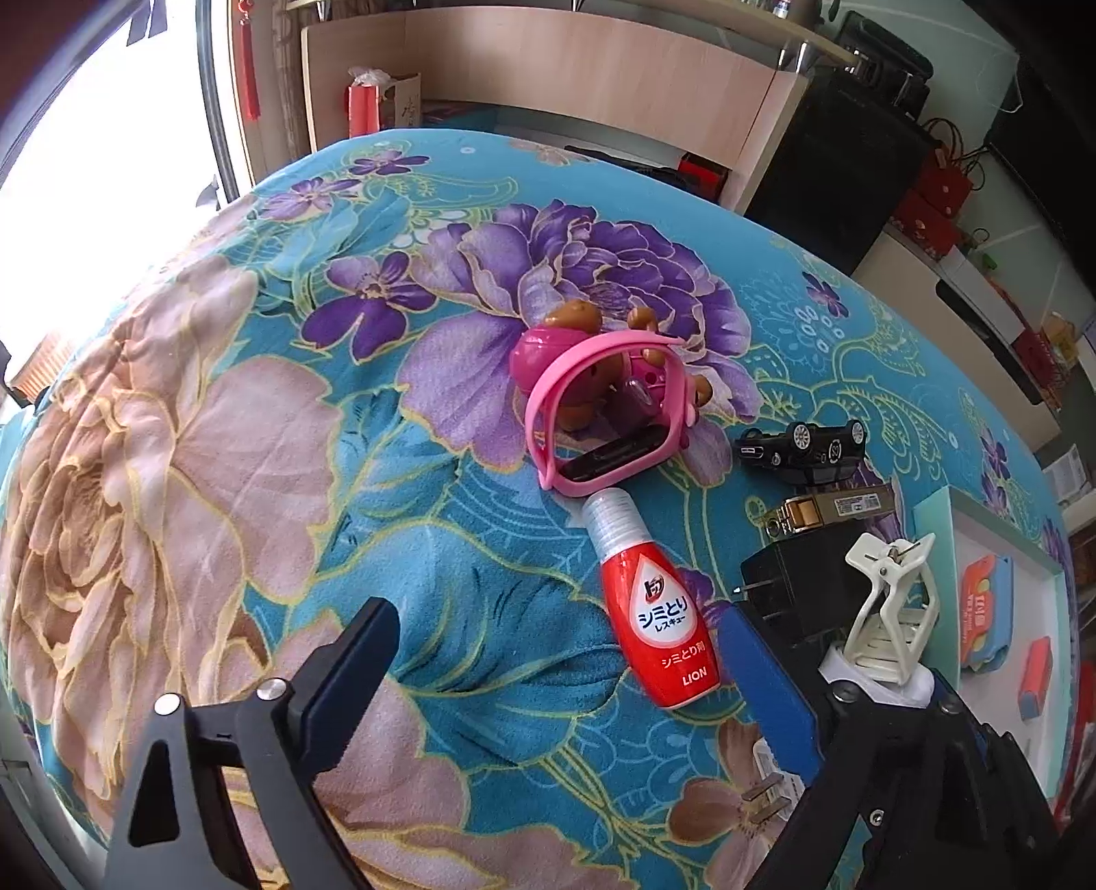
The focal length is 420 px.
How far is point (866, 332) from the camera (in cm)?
24.4
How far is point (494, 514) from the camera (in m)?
0.144
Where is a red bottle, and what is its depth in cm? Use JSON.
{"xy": [656, 619], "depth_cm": 11.9}
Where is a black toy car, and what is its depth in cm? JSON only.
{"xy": [805, 455], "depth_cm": 15.0}
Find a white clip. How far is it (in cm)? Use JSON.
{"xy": [884, 644], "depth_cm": 11.2}
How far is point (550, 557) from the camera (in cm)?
14.1
